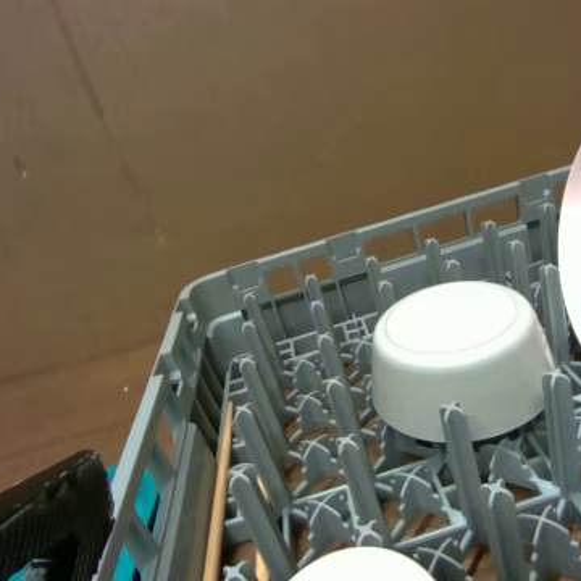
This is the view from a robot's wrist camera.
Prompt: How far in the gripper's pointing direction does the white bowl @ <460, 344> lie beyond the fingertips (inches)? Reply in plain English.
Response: 6.9 inches.

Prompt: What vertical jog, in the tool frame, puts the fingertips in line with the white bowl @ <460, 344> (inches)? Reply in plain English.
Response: It's 2.9 inches down.

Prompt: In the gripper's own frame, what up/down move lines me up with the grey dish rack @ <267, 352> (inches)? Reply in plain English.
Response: Shift 6.7 inches down.

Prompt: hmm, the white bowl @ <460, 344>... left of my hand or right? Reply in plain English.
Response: Going by the photo, right.

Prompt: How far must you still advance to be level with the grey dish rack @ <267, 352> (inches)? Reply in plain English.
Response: I'd say 12.7 inches.

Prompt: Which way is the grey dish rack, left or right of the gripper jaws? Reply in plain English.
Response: For the grey dish rack, it's left.

